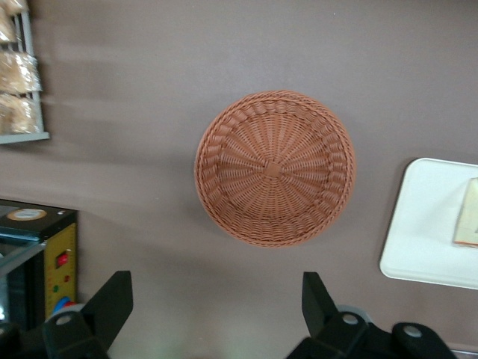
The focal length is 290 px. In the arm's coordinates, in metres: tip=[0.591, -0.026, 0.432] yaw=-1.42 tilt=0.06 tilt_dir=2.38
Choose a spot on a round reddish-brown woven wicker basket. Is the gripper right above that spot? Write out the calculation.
Round reddish-brown woven wicker basket: at (274, 170)
Where the gripper would land: (244, 166)
Error right in the image ≈ 0.060 m
Error up in the image ≈ -0.007 m
Image right, in the arm's axes = (cos(yaw), sin(yaw)) = (cos(-1.42), sin(-1.42)) = (0.150, -0.989)
Image up, in the arm's axes = (-sin(yaw), cos(yaw)) = (0.989, 0.150)
Move = error right · image right + error up · image up = 0.060 · (0.150, -0.989) + (-0.007) · (0.989, 0.150) = (0.002, -0.060) m
Target = tip + move = (0.591, -0.026) + (0.002, -0.060) = (0.593, -0.086) m
Length of the move = √(0.002² + (-0.060)²) = 0.060 m
Lined up (within 0.02 m)? 0.060 ≥ 0.02, so no
